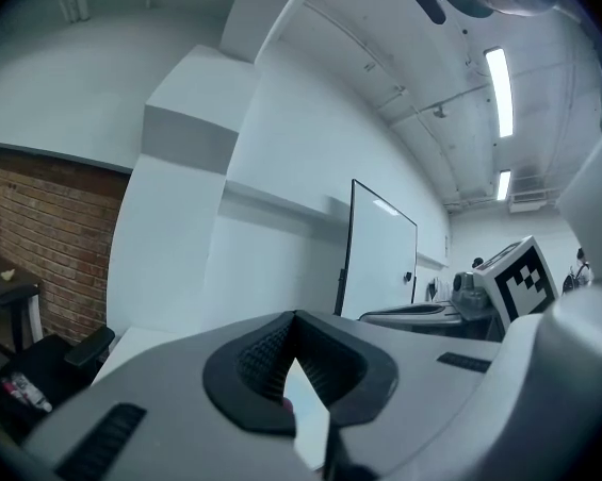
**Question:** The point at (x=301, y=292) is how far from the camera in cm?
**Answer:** approx. 108.4 centimeters

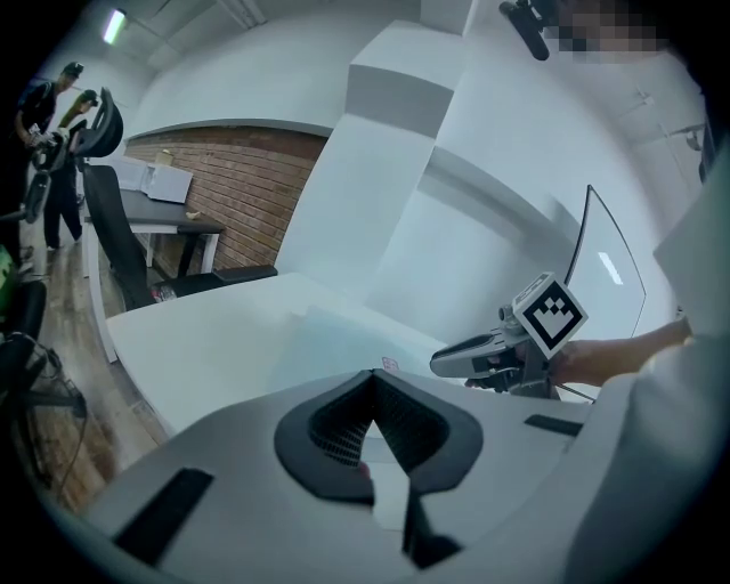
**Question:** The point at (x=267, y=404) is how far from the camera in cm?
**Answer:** approx. 6.2 centimeters

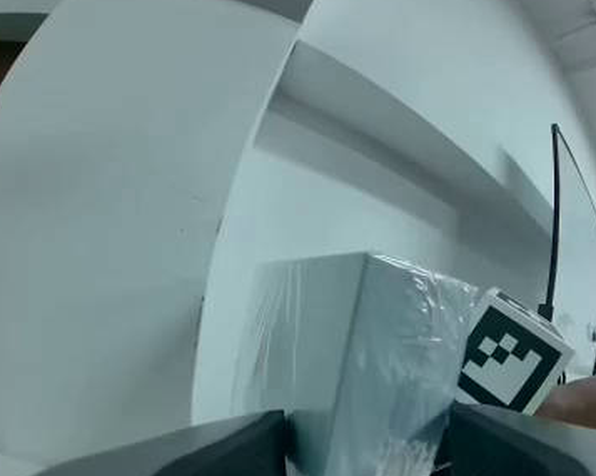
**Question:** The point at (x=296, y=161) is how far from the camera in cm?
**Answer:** approx. 56.2 centimeters

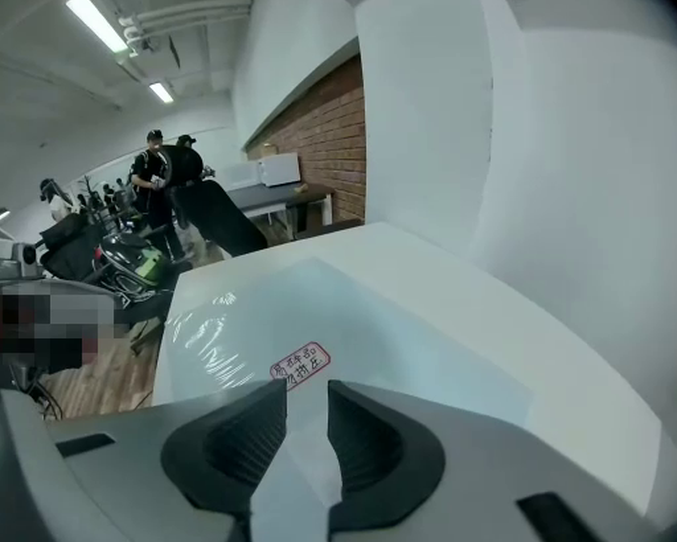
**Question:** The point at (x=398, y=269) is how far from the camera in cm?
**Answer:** approx. 40.1 centimeters

